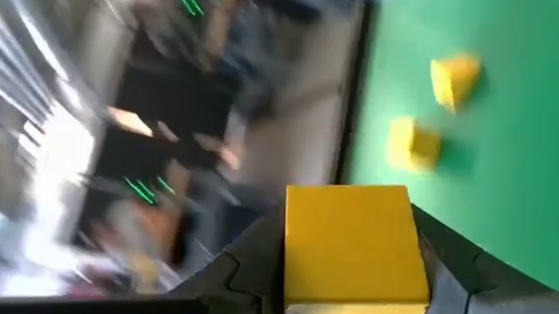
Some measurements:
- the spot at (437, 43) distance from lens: 337 millimeters
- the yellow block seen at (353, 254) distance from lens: 82 millimeters
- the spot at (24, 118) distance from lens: 3406 millimeters
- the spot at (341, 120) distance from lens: 461 millimeters
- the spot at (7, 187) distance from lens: 3390 millimeters
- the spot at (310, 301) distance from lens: 76 millimeters
